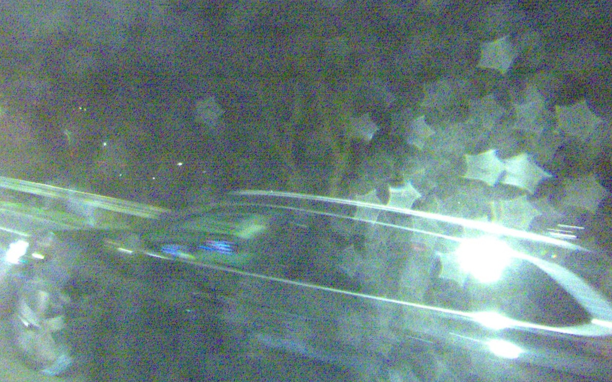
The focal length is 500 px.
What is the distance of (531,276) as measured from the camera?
7.81 feet

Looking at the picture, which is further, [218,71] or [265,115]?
[218,71]

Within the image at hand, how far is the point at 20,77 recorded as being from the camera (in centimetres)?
2850

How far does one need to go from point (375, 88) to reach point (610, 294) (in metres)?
17.8

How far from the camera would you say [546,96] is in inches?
509

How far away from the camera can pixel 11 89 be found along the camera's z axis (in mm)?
30134

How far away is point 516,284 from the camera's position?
2504mm

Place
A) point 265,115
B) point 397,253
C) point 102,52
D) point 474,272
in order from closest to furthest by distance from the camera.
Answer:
point 474,272 → point 397,253 → point 265,115 → point 102,52

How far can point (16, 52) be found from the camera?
31.2 metres

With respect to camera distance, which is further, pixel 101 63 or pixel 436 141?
pixel 101 63

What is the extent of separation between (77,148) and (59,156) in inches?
31.7

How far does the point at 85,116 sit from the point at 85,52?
1424 cm

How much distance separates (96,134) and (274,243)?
16.8 meters

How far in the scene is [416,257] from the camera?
2.54 meters

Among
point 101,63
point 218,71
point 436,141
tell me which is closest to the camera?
point 436,141

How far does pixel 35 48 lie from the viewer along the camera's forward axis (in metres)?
28.8

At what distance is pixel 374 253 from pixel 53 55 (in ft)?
125

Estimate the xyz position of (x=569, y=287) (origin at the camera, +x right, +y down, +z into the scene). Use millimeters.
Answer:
(1114, 395, 2294)

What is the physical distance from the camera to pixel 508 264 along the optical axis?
96.0 inches

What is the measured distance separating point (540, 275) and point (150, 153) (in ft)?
56.7

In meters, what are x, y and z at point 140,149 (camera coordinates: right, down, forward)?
(-6.47, -1.57, 19.06)

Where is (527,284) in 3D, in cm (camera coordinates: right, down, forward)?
(102, 42, 246)

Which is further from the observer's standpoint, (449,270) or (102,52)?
(102,52)
